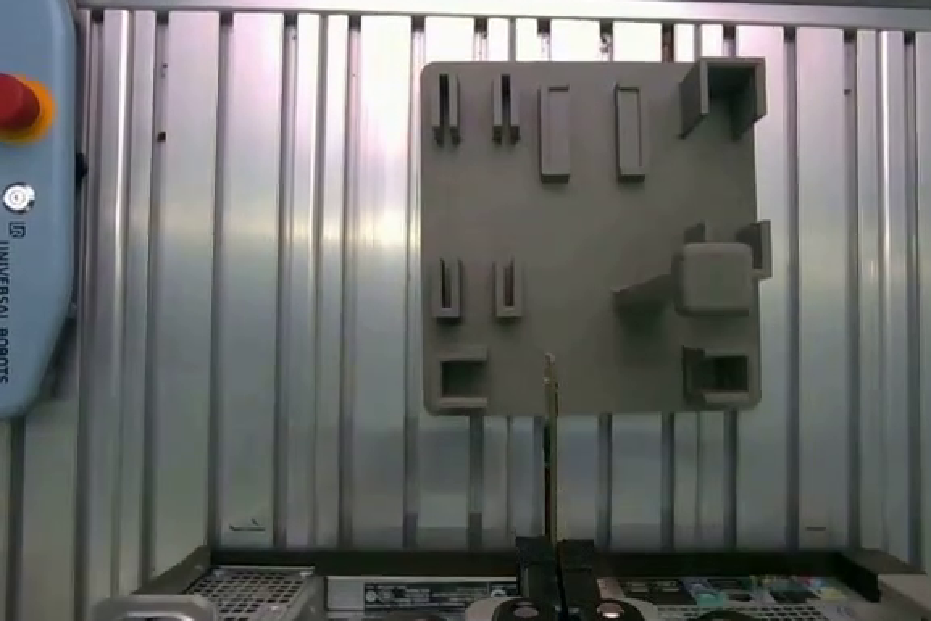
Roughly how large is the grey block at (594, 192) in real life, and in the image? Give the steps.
True span ≈ 21.6 cm
Endpoints: (593, 63), (597, 411)
Apparent span = √((597 − 593)² + (411 − 63)²) = 348 px
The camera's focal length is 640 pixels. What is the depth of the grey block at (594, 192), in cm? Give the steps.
Depth = focal length × true span / apparent span = 640 × 21.6 / 348 = 39.7 cm
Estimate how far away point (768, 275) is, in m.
0.356
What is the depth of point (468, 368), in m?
0.366
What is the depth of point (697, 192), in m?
0.396
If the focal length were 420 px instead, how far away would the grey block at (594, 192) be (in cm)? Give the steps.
Depth = focal length × true span / apparent span = 420 × 21.6 / 348 = 26.1 cm
